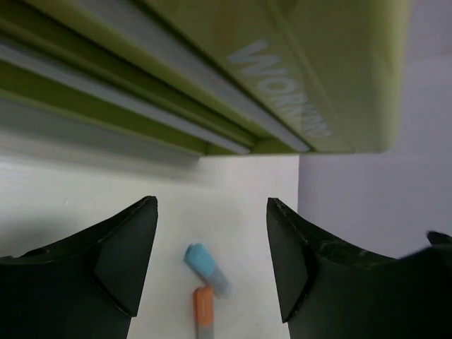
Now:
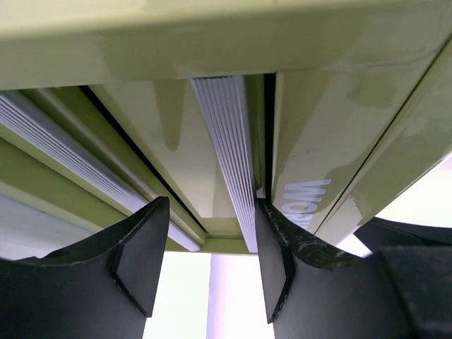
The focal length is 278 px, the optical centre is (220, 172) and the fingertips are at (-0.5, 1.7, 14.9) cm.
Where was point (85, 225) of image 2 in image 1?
[127, 133]
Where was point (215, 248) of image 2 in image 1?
[265, 149]
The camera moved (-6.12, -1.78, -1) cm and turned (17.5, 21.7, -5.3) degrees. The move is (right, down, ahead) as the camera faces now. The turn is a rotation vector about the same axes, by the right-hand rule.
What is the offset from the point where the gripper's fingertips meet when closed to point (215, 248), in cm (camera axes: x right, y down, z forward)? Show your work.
In image 1: (265, 149)
Lens distortion: small
With the camera's turn undone = (265, 149) rotated by (-17.5, -21.7, 5.3) degrees = (155, 236)
Parallax in x = 155 - 215 = -60 px
Pixels from centre = 155 - 220 = -65 px
Depth = (focal length * move right - pixels from centre * move ahead) / parallax = (278 * (-6.12) - (-65) * (-1)) / (-60) = (-1701.36 - 65) / (-60) = -1766.36 / (-60) = 29.4 cm
Right of the camera = (x - centre x) * depth / focal length = (215 - 220) * 29.4 / 278 = -0.5 cm
Down from the camera = (y - centre y) * depth / focal length = (248 - 172) * 29.4 / 278 = 8.0 cm
Offset = (right, down, depth) - fingertips = (-0.5, 8.0, 29.4) - (-0.5, 1.7, 14.9) = (0.0, 6.3, 14.5) cm
Would closing now pinch that exact spot? no
